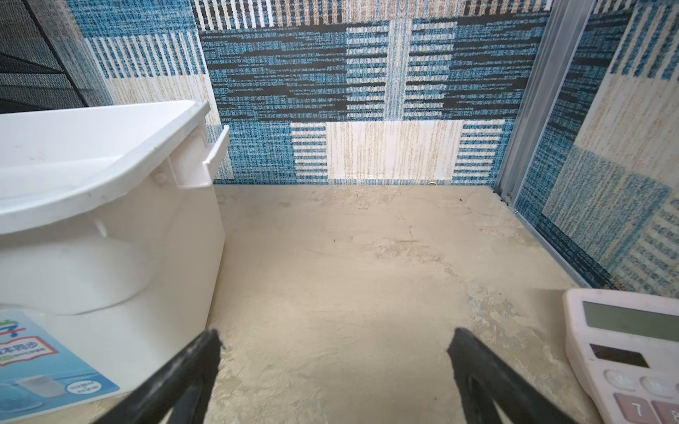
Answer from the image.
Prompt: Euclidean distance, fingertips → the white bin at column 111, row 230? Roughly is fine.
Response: 12 cm.

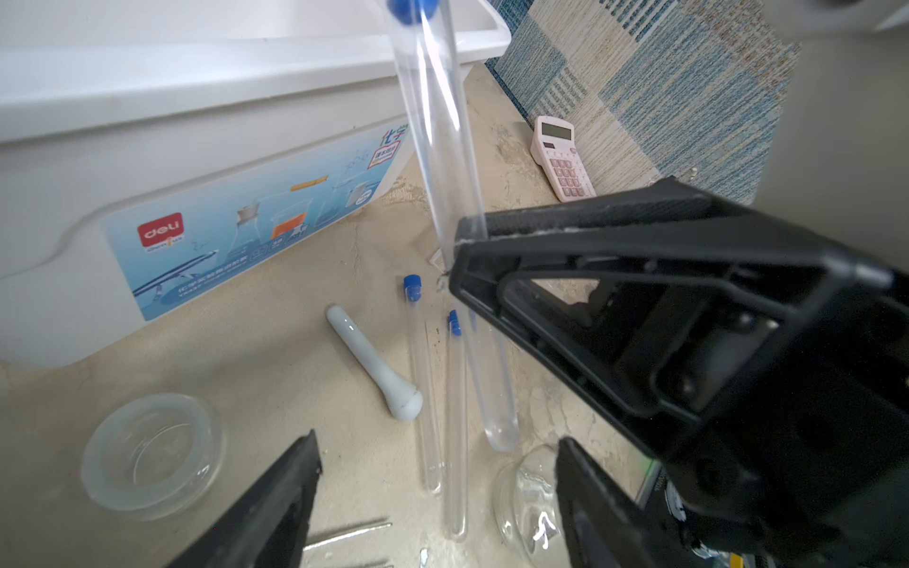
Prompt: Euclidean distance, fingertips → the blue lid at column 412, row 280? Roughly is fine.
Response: 20 cm.

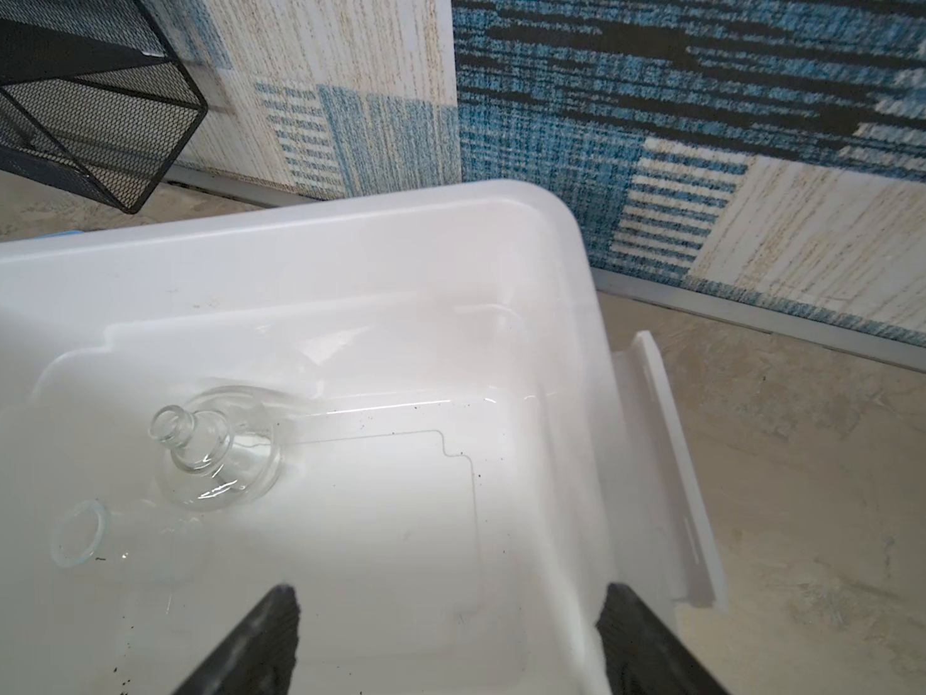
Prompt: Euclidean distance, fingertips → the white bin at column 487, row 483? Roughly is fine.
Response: 21 cm.

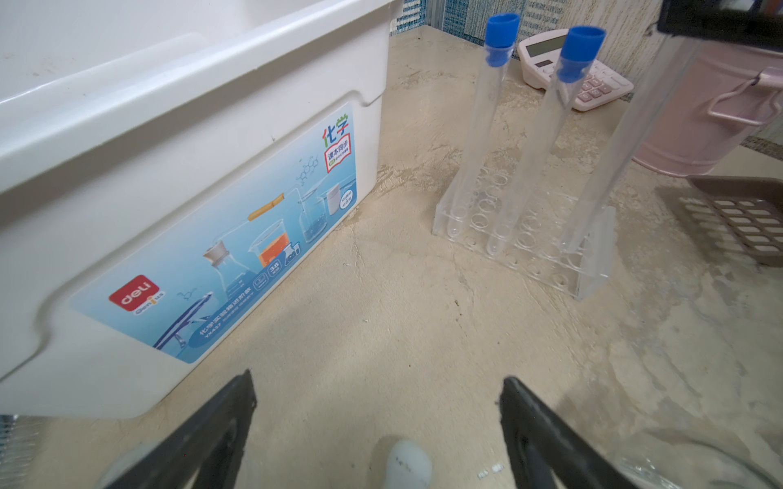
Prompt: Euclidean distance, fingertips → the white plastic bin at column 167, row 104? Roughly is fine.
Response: 12 cm.

